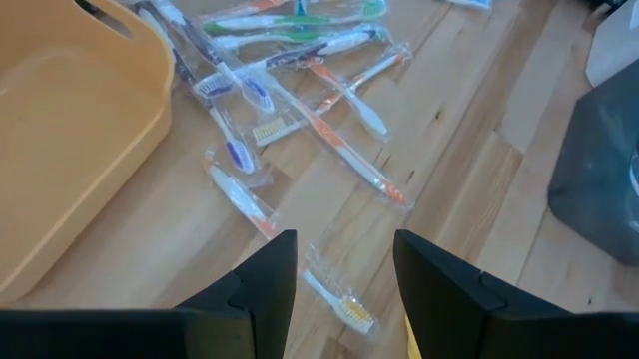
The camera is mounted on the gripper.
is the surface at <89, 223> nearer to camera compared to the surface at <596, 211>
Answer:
yes
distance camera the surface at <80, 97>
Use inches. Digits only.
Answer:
9.8
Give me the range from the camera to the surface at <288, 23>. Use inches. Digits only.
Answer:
12.0
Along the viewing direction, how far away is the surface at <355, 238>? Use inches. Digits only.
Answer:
10.8
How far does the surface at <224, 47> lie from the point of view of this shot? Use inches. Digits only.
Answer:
10.7
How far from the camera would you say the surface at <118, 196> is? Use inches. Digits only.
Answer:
9.4
